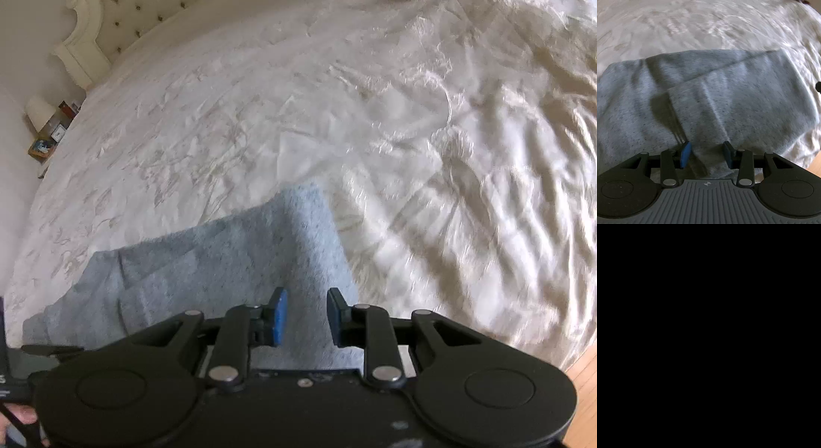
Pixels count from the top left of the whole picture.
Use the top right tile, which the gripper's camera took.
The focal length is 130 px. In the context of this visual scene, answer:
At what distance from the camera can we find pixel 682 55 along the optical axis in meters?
0.179

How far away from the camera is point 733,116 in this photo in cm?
14.8

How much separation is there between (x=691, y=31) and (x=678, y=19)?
67mm

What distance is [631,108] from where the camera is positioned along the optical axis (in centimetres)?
14.7

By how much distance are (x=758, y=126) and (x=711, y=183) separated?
107 mm

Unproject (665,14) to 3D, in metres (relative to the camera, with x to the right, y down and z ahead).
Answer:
(-0.112, -0.257, 0.253)

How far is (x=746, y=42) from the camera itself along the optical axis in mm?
247

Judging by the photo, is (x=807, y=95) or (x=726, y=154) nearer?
(x=726, y=154)

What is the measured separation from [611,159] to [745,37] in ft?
1.136

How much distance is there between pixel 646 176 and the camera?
6.4 cm

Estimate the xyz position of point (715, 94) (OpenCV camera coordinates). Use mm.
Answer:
(7, -20, 151)

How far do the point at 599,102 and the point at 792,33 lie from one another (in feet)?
1.834

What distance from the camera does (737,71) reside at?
0.166m

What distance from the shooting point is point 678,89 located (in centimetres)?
14.9

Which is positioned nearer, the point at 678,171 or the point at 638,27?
the point at 678,171

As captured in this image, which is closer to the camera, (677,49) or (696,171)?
(696,171)

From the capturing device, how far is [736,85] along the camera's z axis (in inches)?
6.27
